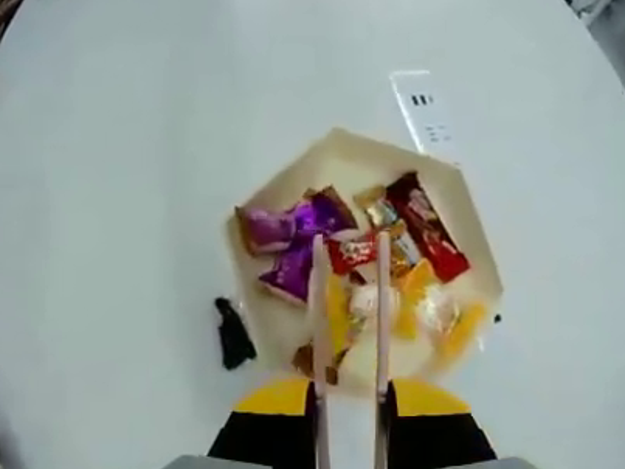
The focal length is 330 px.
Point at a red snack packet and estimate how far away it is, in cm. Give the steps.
Location: (404, 193)
Opposite edges: (397, 178), (455, 275)
Span in pixels = √((455 − 397)² + (275 − 178)²) = 113 px
True span ≈ 9.4 cm
Distance from the camera = focal length × true span ÷ span in pixels = 330 × 9.4 ÷ 113 = 27.5 cm
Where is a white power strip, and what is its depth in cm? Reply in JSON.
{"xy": [421, 101], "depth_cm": 32.0}
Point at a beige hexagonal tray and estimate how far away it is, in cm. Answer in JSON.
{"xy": [345, 162], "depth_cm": 26.6}
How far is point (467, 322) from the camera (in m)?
0.238
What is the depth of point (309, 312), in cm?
23.3
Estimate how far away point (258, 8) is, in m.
0.310
